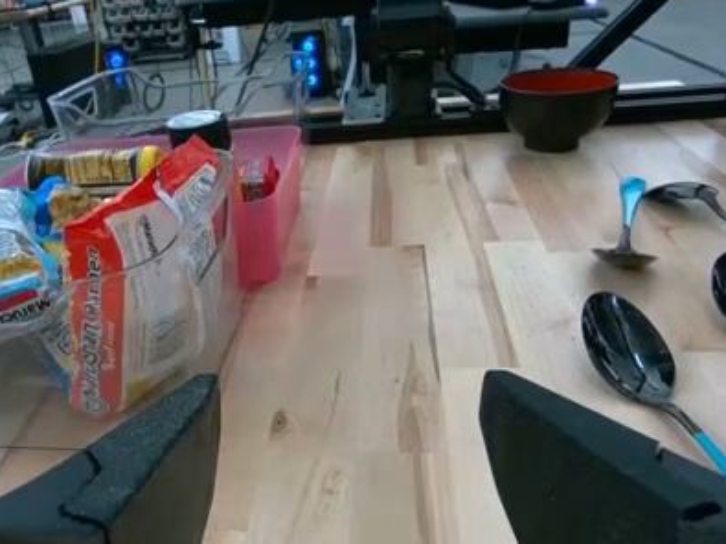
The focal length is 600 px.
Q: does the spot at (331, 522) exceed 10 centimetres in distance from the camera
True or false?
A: True
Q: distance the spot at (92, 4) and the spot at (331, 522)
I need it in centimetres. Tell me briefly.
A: Just about 366.5 centimetres.
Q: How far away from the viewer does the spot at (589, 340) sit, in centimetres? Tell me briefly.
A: Around 32.6 centimetres.
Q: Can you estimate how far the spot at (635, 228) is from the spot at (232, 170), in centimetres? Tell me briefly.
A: Estimated: 31.4 centimetres.
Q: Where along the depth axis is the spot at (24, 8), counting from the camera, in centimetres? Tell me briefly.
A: Roughly 304.0 centimetres.
